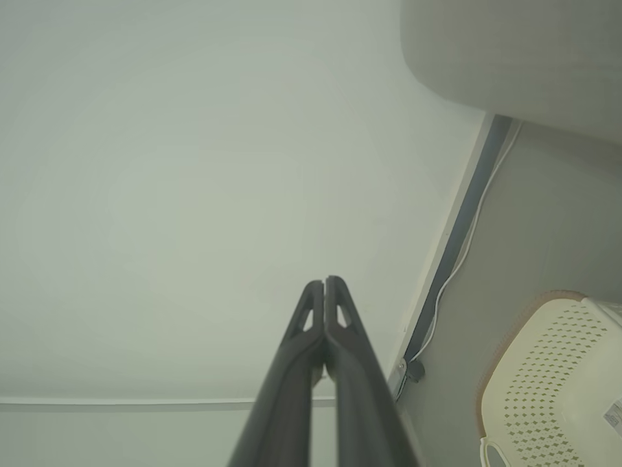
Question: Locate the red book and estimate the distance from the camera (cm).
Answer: Not in view.

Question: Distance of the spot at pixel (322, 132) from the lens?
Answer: About 69.0 cm.

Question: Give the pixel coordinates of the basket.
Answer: (556, 364)

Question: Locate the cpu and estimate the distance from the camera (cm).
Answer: No cpu in view.

